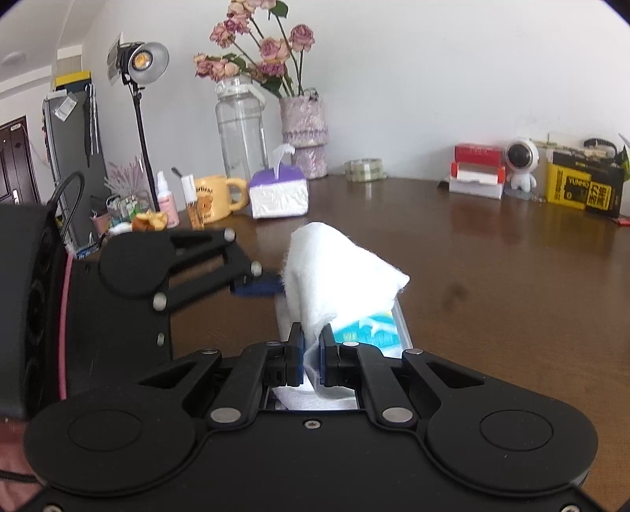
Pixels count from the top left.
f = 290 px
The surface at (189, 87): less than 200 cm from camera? yes
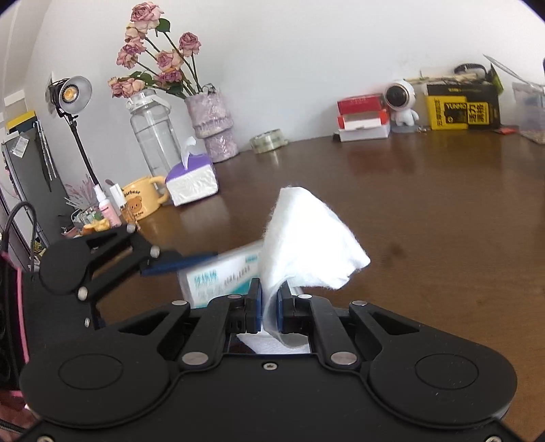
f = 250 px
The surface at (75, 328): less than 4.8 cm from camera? no
